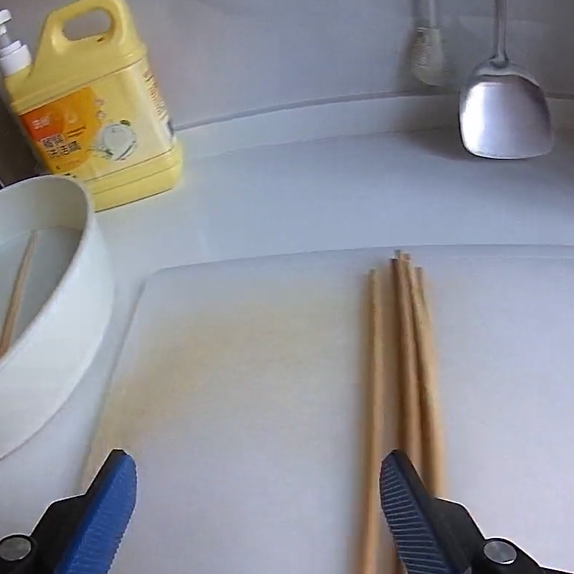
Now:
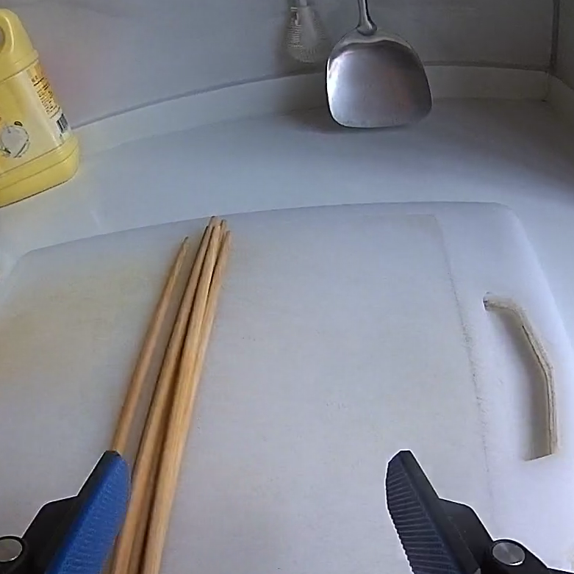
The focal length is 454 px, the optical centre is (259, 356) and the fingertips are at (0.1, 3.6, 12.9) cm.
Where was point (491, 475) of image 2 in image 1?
out of view
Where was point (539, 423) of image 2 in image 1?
out of view
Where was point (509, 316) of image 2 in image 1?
out of view
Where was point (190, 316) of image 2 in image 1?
[419, 360]
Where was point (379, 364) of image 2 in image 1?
out of view
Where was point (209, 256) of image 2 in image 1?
[415, 294]
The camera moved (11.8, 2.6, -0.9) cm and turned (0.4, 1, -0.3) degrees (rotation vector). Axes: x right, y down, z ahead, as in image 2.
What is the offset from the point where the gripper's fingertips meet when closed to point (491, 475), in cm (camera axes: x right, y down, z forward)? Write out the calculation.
Same point in image 1: out of view, so can't triangulate
Estimated depth ~ 17.1 cm
Right of the camera ~ 9.9 cm
Down from the camera ~ 5.1 cm
From the fingertips = (right, down, depth) - fingertips = (9.9, 5.1, 17.1) - (0.1, 3.6, 12.9) = (9.8, 1.5, 4.2) cm
Would closing now pinch that exact spot? no
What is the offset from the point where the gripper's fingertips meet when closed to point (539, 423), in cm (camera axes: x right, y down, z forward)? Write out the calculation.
Same point in image 1: out of view, so can't triangulate
Estimated depth ~ 18.1 cm
Right of the camera ~ 13.1 cm
Down from the camera ~ 3.1 cm
From the fingertips = (right, down, depth) - fingertips = (13.1, 3.1, 18.1) - (0.1, 3.6, 12.9) = (13.0, -0.5, 5.2) cm
Would closing now pinch that exact spot? no
